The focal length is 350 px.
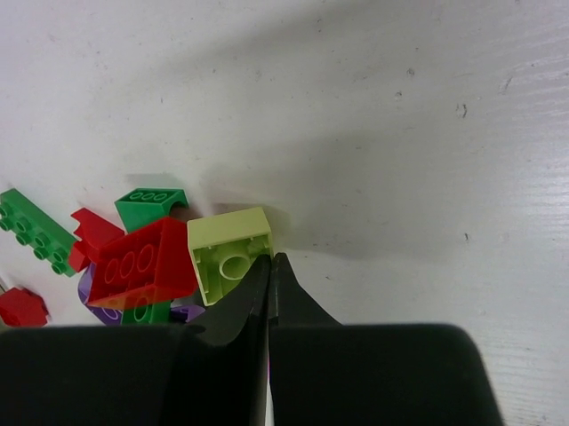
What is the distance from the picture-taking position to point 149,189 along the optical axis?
0.177 m

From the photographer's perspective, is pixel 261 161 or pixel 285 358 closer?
pixel 285 358

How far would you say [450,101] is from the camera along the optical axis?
105 mm

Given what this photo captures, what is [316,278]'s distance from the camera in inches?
6.40

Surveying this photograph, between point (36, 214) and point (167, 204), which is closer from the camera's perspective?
point (167, 204)

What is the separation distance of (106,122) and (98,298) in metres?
0.086

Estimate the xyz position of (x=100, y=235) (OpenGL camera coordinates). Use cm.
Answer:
(-10.7, -1.2, -20.1)

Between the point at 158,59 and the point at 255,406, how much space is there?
5.09 inches

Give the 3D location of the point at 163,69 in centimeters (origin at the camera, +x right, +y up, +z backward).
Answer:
(-4.9, 5.9, -14.0)

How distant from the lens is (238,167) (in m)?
0.149

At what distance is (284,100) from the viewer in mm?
126

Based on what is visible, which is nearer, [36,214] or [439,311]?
[439,311]

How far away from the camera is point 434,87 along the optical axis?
0.343 feet

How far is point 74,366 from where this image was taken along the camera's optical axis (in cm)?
3.1

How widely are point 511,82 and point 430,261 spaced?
0.067 metres

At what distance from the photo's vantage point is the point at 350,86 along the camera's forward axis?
114 millimetres

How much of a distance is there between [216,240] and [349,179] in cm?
5.6

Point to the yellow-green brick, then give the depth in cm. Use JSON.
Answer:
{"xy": [227, 257], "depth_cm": 14.0}
